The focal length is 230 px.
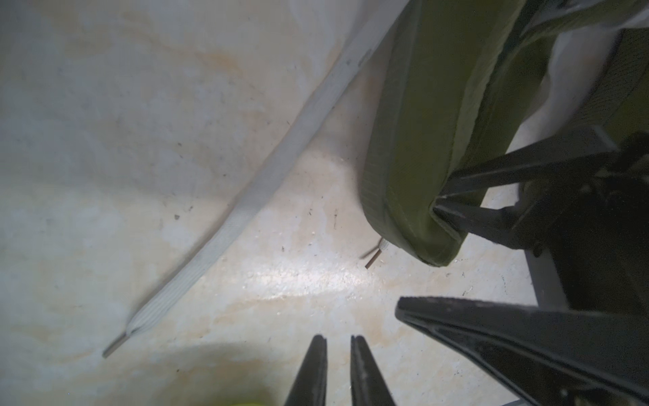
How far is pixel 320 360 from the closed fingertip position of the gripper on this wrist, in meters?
0.019

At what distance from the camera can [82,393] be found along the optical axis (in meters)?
0.127

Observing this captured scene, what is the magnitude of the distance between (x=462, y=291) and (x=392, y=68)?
0.675 ft

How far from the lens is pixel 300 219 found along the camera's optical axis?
144 millimetres

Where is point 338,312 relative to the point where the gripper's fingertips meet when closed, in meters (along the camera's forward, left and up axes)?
(0.083, -0.005, -0.021)

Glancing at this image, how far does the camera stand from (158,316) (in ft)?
0.426

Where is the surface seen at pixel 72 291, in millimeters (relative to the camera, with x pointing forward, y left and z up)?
(112, 128, -35)

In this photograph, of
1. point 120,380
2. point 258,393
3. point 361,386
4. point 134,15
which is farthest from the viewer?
point 258,393

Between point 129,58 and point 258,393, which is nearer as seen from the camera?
point 129,58

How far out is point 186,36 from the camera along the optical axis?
0.100 metres

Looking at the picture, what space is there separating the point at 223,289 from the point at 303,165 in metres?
0.086

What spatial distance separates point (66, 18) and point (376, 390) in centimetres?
16.3

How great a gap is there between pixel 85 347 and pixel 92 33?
142mm

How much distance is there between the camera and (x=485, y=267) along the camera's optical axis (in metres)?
0.232

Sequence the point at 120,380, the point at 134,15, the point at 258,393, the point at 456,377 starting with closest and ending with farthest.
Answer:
the point at 134,15
the point at 120,380
the point at 258,393
the point at 456,377

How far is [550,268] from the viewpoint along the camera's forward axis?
106 mm

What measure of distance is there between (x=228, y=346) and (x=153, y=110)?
0.137 meters

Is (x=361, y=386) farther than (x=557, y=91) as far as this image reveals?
No

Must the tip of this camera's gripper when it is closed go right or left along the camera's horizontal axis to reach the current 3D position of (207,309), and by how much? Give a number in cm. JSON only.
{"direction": "left", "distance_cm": 7.7}

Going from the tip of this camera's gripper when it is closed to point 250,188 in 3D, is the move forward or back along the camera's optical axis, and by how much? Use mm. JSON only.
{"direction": "forward", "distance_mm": 33}

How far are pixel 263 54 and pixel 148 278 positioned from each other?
12.5 centimetres

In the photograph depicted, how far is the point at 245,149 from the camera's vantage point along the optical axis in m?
0.121

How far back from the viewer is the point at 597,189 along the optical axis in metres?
0.091

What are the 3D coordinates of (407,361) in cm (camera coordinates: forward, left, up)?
(23.2, -7.7, -14.0)

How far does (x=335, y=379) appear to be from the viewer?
20.1 cm

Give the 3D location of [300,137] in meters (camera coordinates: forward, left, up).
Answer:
(0.130, 0.017, 0.041)

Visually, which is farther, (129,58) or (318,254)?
(318,254)
